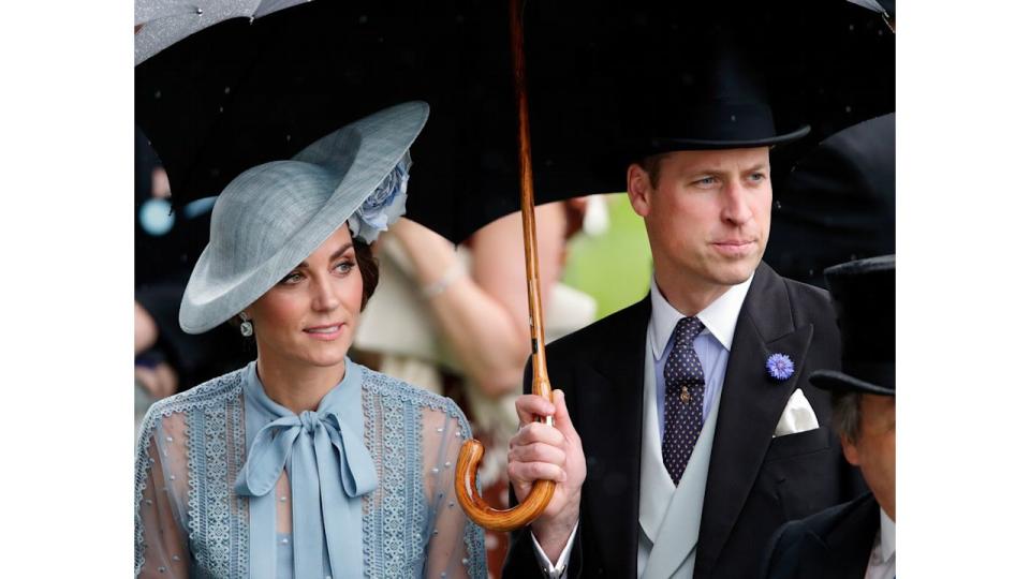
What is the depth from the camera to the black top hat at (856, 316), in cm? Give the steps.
Edge pixels: (856, 260), (856, 392)
Physical size across the view ≈ 31.4 cm
Size in the image = 392 − 260 = 132 px
Focal length ≈ 3380 px
Distance = focal length × physical size / size in the image = 3380 × 31.4 / 132 = 804.0 cm
